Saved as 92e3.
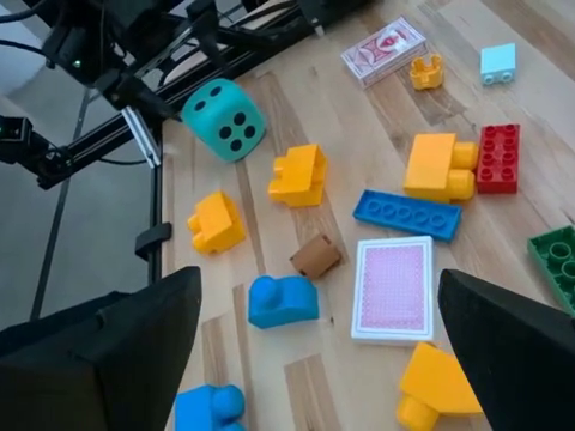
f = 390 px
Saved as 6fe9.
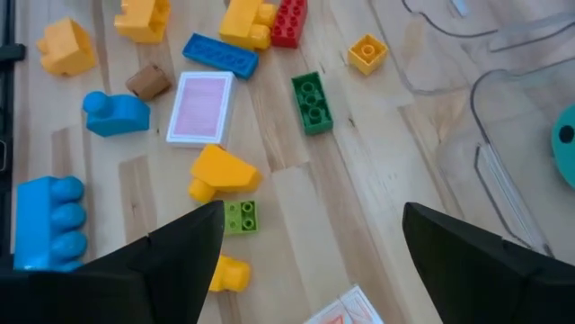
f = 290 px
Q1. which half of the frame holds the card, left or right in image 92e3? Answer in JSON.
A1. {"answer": "right"}

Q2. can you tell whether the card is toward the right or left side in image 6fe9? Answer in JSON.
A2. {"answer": "left"}

